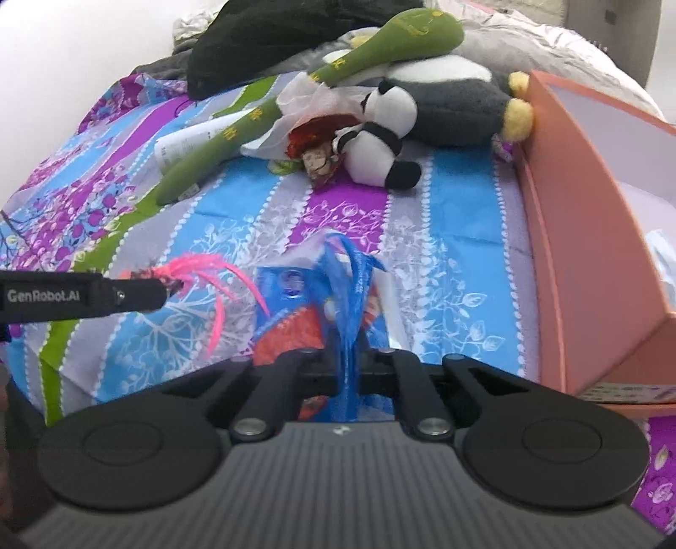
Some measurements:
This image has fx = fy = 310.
Along the viewing direction, how far away is the spot at x=516, y=212? Reply in plain English.
The depth at the spot at x=516, y=212 is 27.3 cm.
Would you say the spot at x=128, y=443 sits under 3 cm away from the camera?
No
Which is closest to the camera between the spot at x=256, y=54 and the spot at x=212, y=134? Reply in plain English.
Between the spot at x=256, y=54 and the spot at x=212, y=134, the one closer to the camera is the spot at x=212, y=134.
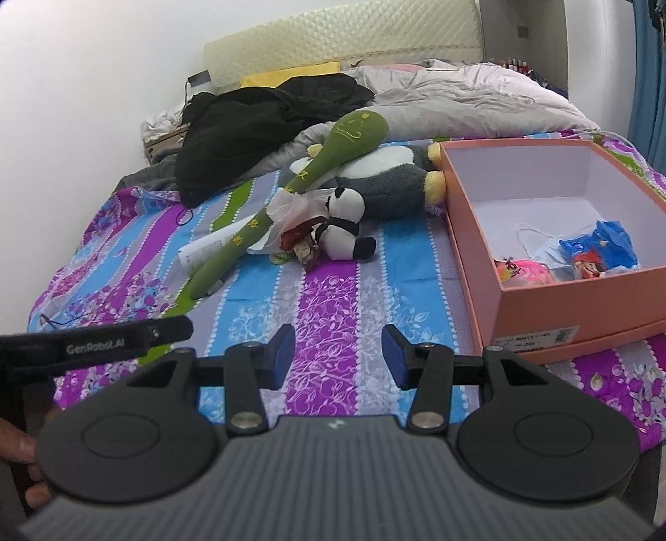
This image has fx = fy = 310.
Along the viewing direction, how far away is the spot at x=222, y=34? Reply in plain English.
The depth at the spot at x=222, y=34 is 156.8 cm.
Would you say the spot at x=475, y=438 sits under 8 cm away from the camera?
Yes
Which is closest to the camera between the spot at x=213, y=10 and the spot at x=257, y=227? Reply in plain English.
Between the spot at x=213, y=10 and the spot at x=257, y=227, the one closer to the camera is the spot at x=257, y=227.
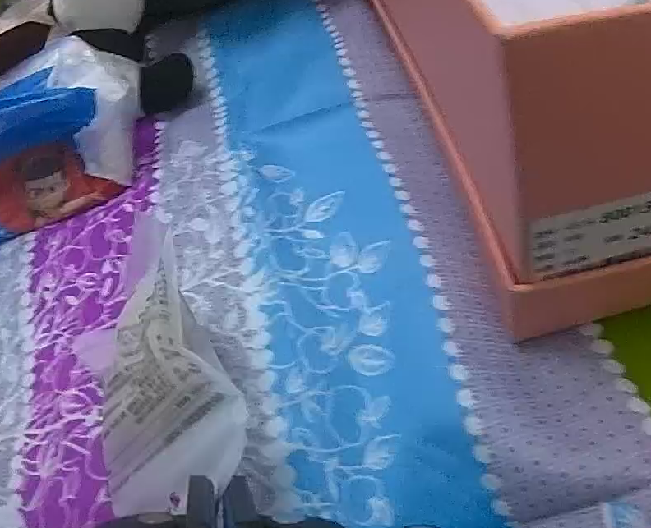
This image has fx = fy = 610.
Along the viewing direction, how far away is the spot at x=567, y=438? Reply in plain English.
The depth at the spot at x=567, y=438 is 17.7 cm.
Would you say the spot at x=104, y=146 sits under 10 cm away from the camera?
No
Which is closest to the camera between the spot at x=343, y=390 and the spot at x=597, y=55? Reply in plain English.
Between the spot at x=343, y=390 and the spot at x=597, y=55, the one closer to the camera is the spot at x=597, y=55.
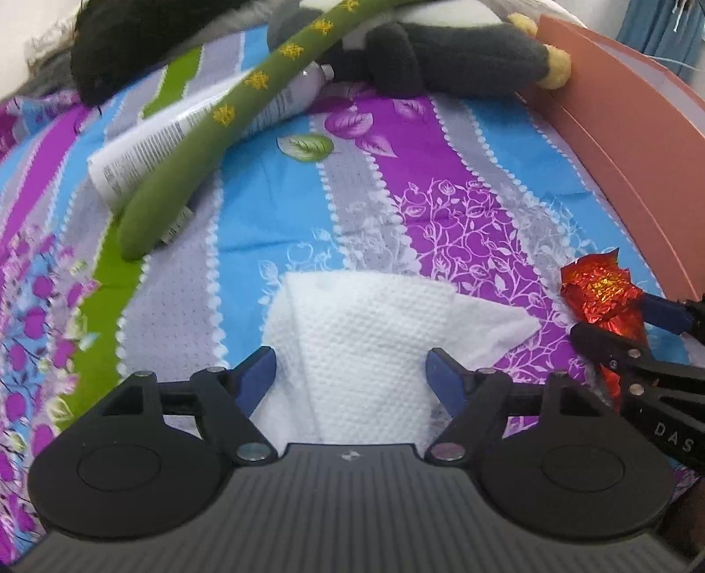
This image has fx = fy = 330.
Along the viewing direction, how far away is the spot at x=456, y=65? Reply in plain English.
The depth at the spot at x=456, y=65 is 24.6 cm.
Would you say the spot at x=328, y=241 sits under 9.1 cm away from the camera?
No
Which is closest to the camera between the spot at x=485, y=169 and the spot at x=113, y=372? Reply in plain English.
Between the spot at x=485, y=169 and the spot at x=113, y=372, the one closer to the camera is the spot at x=113, y=372.
